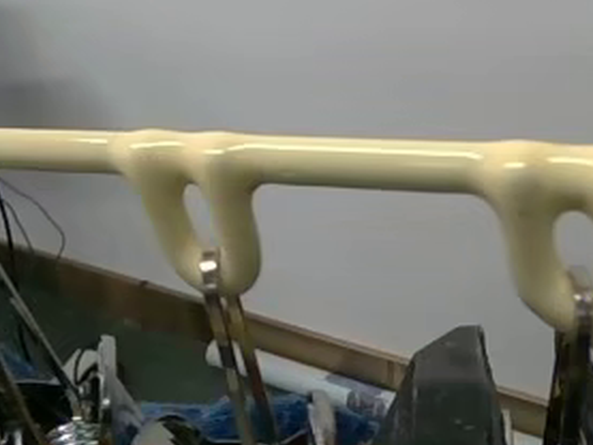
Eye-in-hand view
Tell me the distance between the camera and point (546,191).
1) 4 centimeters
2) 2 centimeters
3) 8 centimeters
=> 3
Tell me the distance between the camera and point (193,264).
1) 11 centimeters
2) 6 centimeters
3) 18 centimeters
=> 1
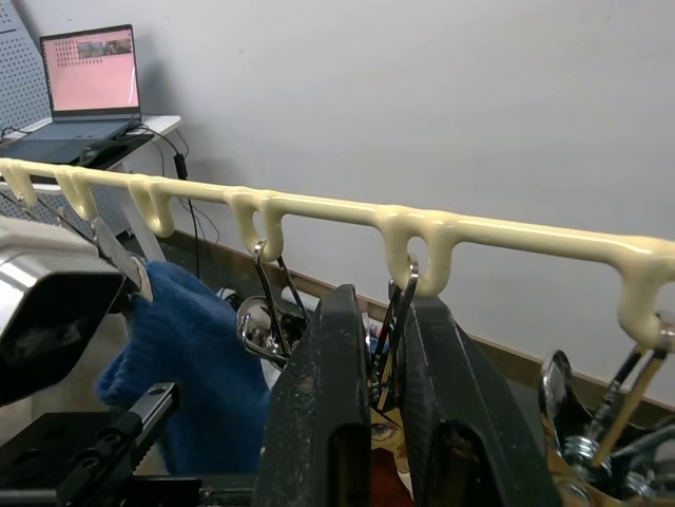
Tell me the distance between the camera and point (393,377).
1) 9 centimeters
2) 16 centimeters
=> 1
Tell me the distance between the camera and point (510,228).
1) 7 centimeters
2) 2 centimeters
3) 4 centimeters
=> 1
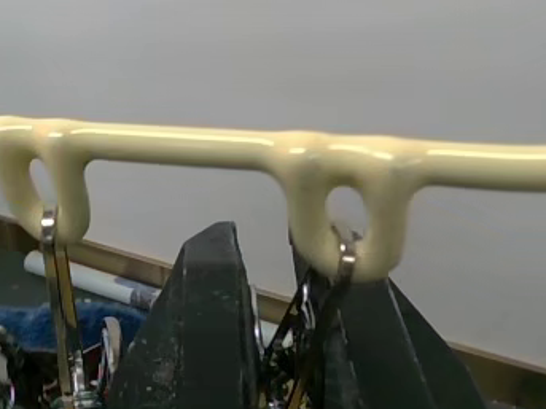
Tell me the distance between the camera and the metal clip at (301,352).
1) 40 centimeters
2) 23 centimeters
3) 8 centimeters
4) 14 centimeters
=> 3
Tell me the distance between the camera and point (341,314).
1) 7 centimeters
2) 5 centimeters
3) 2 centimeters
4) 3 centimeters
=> 1
